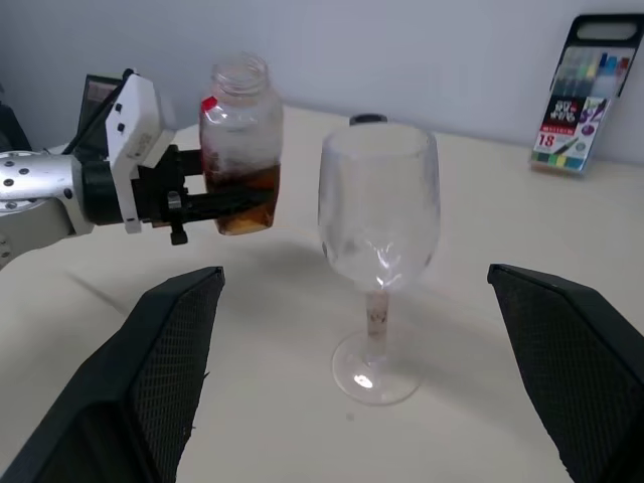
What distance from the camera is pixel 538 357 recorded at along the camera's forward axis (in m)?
0.08

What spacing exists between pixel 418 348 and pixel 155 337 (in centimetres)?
26.7

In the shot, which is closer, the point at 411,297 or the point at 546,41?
the point at 411,297

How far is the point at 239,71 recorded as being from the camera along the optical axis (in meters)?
0.25

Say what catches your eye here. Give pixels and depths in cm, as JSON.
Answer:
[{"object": "bottle", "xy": [243, 147], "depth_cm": 27.4}]

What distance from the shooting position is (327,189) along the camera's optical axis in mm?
209

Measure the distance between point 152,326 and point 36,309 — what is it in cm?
39.1

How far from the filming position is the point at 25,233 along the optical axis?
10.00 inches

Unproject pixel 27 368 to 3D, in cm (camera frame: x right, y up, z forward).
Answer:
(-23.5, -10.2, 31.9)

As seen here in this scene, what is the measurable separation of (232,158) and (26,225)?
139mm

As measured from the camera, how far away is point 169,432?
0.222 feet

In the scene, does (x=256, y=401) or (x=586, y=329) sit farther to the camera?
(x=256, y=401)

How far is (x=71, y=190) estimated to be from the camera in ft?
0.84

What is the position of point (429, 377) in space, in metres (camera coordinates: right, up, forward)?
(0.080, -0.096, 0.281)

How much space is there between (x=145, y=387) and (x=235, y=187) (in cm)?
24.9

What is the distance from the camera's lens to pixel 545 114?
0.51m

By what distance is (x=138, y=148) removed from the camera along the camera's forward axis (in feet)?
0.78

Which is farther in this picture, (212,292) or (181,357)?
(212,292)
